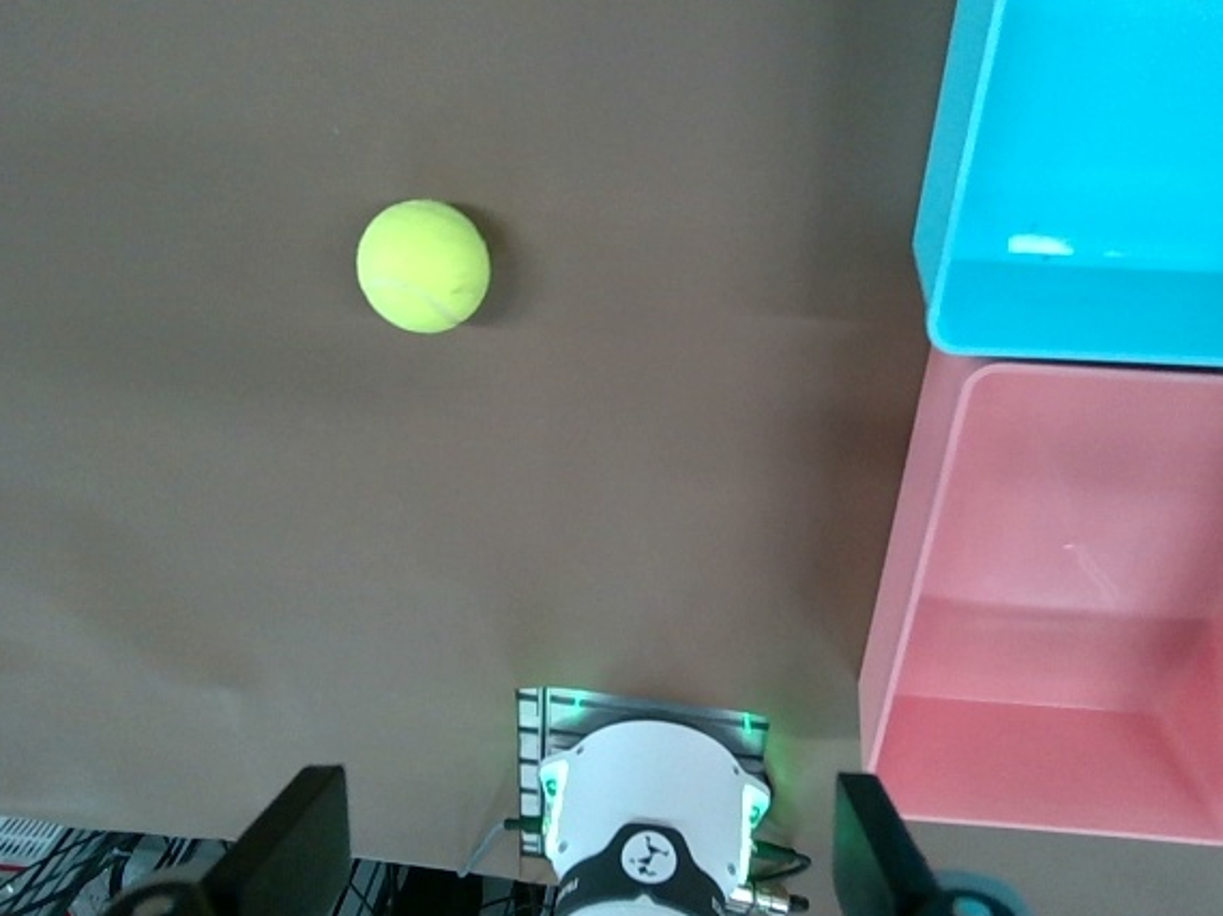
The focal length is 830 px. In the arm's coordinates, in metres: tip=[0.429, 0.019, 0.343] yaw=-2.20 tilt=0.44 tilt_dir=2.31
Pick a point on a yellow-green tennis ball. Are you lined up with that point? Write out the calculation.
Yellow-green tennis ball: at (421, 254)
Going straight down, the gripper lands at: (683, 272)
Gap right in the picture ≈ -0.125 m
Gap up in the picture ≈ 0.024 m
Picture right, in the arm's axes = (cos(yaw), sin(yaw)) = (cos(-2.20), sin(-2.20)) = (-0.589, -0.808)
Picture up, in the arm's axes = (-sin(yaw), cos(yaw)) = (0.808, -0.589)
Move = gap right × picture right + gap up × picture up = -0.125 × (-0.589, -0.808) + 0.024 × (0.808, -0.589) = (0.093, 0.087) m
New position = tip + move = (0.429, 0.019) + (0.093, 0.087) = (0.522, 0.106) m
Length of the move = √(0.093² + 0.087²) = 0.127 m
Lined up (within 0.02 m)? 0.127 ≥ 0.02, so no
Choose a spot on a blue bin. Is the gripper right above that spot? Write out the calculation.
Blue bin: at (1127, 207)
Going straight down, the gripper lands at: (683, 272)
Gap right in the picture ≈ 0.228 m
Gap up in the picture ≈ 0.037 m
Picture right, in the arm's axes = (cos(yaw), sin(yaw)) = (cos(-2.20), sin(-2.20)) = (-0.589, -0.808)
Picture up, in the arm's axes = (-sin(yaw), cos(yaw)) = (0.808, -0.589)
Move = gap right × picture right + gap up × picture up = 0.228 × (-0.589, -0.808) + 0.037 × (0.808, -0.589) = (-0.104, -0.206) m
New position = tip + move = (0.429, 0.019) + (-0.104, -0.206) = (0.325, -0.187) m
Length of the move = √((-0.104)² + (-0.206)²) = 0.231 m
Lined up (within 0.02 m)? 0.231 ≥ 0.02, so no
